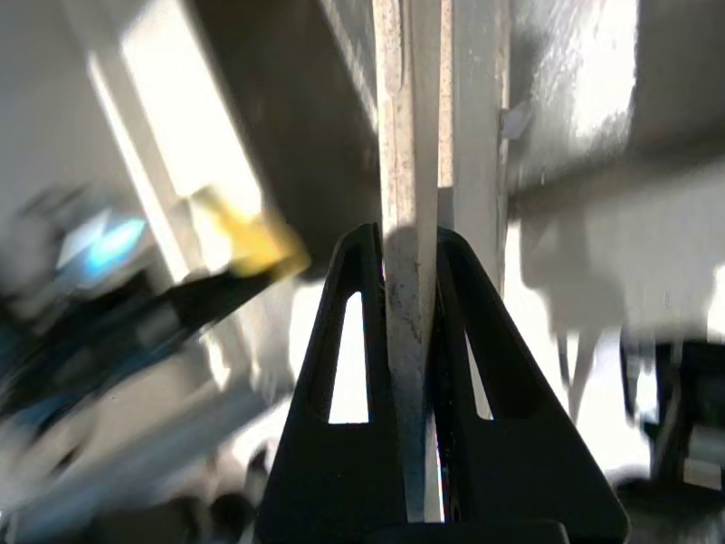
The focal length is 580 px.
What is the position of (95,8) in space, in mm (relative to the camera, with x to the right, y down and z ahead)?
(-346, -340, 738)

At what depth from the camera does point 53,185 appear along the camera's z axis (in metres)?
0.690

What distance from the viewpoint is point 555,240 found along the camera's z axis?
0.452 meters

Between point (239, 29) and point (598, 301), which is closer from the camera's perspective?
point (598, 301)

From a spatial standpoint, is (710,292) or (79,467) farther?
(79,467)

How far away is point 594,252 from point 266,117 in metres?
0.415

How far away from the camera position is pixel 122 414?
2.442ft

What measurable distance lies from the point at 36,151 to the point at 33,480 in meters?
0.384

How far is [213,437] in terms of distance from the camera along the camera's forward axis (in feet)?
2.638

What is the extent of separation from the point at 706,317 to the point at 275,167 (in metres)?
0.465

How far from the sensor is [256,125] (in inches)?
26.53

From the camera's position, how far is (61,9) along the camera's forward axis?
0.721 meters

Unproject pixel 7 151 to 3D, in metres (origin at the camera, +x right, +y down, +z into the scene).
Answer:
(-0.410, -0.139, 0.660)

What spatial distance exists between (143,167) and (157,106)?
8.1cm

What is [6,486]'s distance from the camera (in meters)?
0.654

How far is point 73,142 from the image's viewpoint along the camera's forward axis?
27.80 inches

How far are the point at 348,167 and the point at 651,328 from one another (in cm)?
43.8

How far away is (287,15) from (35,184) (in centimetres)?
36.5

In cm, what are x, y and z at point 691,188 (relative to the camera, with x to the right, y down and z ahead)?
(20.4, -5.2, 36.8)

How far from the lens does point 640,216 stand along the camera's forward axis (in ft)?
1.303

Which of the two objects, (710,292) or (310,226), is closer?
(710,292)
